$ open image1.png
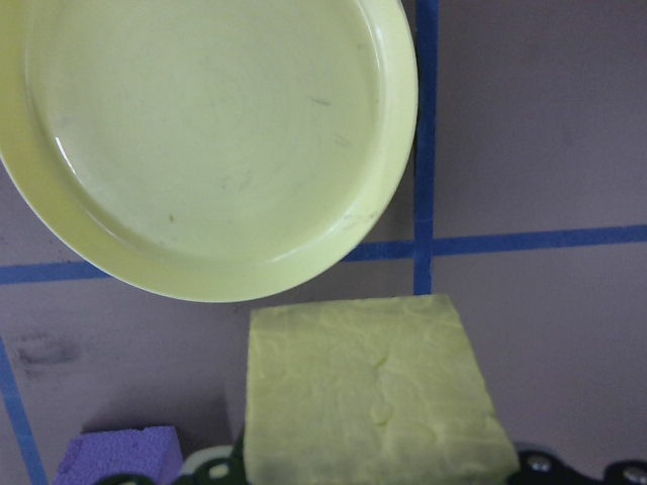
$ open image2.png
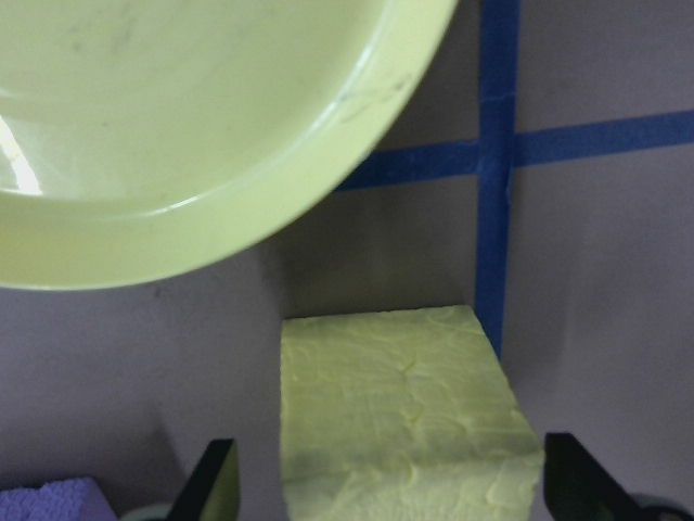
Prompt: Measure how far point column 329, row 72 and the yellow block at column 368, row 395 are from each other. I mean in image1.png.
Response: 153 millimeters.

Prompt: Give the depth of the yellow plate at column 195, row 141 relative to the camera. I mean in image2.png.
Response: 127 millimeters.

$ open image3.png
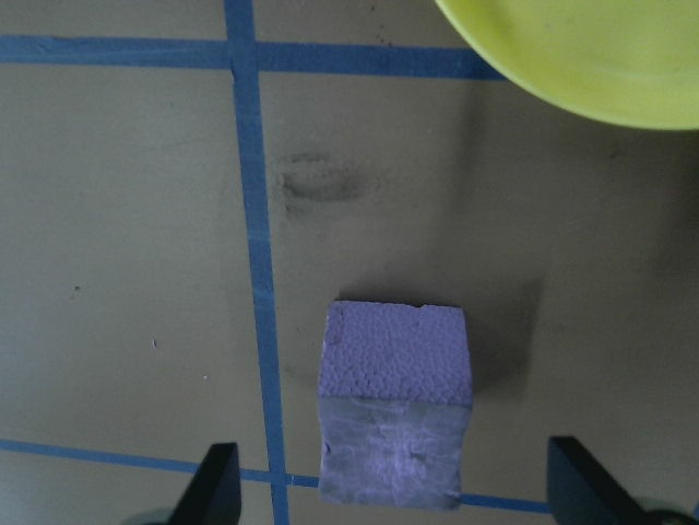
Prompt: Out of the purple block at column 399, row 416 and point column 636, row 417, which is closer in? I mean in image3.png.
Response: The purple block at column 399, row 416.

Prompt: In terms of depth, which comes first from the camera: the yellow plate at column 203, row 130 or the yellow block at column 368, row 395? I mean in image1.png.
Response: The yellow block.

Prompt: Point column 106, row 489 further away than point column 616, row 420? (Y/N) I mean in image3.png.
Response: Y.

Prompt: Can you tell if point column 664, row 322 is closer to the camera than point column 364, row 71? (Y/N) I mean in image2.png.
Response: N.

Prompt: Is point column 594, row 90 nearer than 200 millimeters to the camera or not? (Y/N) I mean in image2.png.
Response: Y.

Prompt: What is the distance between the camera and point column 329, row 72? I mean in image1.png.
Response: 215 millimeters.

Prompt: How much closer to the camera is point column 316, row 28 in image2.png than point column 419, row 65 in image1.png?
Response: 103 millimeters.

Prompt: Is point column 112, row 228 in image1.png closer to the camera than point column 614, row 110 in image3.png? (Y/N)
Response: N.

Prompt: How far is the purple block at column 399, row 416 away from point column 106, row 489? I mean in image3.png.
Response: 251 millimeters.

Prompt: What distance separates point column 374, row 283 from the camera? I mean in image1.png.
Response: 257 millimeters.

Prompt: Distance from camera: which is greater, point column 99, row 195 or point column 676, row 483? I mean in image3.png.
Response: Point column 676, row 483.

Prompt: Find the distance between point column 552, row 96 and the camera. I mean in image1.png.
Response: 228 millimeters.

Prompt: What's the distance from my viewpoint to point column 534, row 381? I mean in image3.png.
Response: 242 millimeters.

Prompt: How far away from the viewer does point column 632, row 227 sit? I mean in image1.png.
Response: 255 millimeters.

